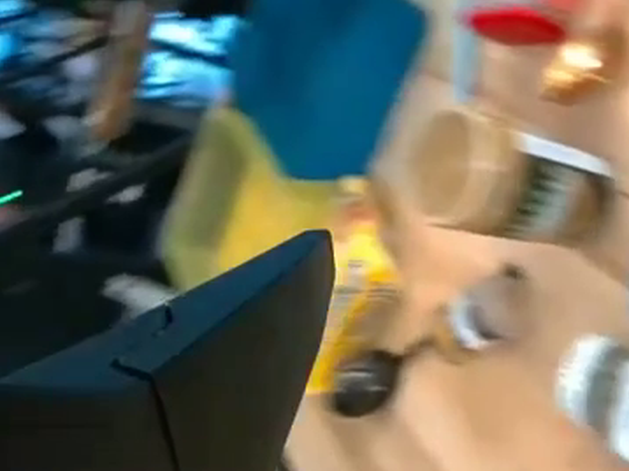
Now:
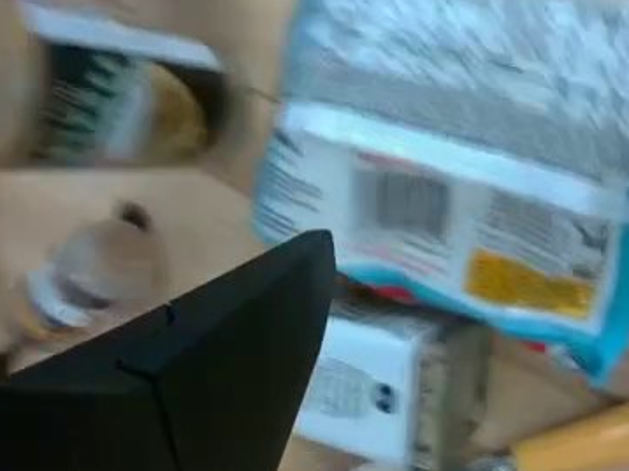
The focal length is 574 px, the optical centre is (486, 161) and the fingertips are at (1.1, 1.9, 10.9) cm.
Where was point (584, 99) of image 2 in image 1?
out of view
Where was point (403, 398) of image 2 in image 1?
out of view
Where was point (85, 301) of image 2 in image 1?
[481, 331]
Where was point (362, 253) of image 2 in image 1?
out of view
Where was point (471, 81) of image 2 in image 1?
out of view
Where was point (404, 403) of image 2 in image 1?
out of view
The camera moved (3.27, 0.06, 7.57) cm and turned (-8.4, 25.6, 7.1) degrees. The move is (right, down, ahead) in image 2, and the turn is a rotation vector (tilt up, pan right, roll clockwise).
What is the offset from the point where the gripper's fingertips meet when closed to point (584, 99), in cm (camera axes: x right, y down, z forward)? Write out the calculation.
Match in image 1: out of view, so can't triangulate
Estimated depth ~ 15.3 cm
Right of the camera = (x - centre x) * depth / focal length = (584 - 486) * 15.3 / 574 = 2.6 cm
Down from the camera = (y - centre y) * depth / focal length = (99 - 161) * 15.3 / 574 = -1.7 cm
Offset = (right, down, depth) - fingertips = (2.6, -1.7, 15.3) - (1.1, 1.9, 10.9) = (1.5, -3.6, 4.4) cm
If I closed now, would that point be between the fingertips? no
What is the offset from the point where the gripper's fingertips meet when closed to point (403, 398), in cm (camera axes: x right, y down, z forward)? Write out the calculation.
Match in image 1: out of view, so can't triangulate
Estimated depth ~ 17.2 cm
Right of the camera = (x - centre x) * depth / focal length = (403 - 486) * 17.2 / 574 = -2.5 cm
Down from the camera = (y - centre y) * depth / focal length = (398 - 161) * 17.2 / 574 = 7.1 cm
Offset = (right, down, depth) - fingertips = (-2.5, 7.1, 17.2) - (1.1, 1.9, 10.9) = (-3.6, 5.2, 6.3) cm
If I closed now, would that point be between the fingertips? no
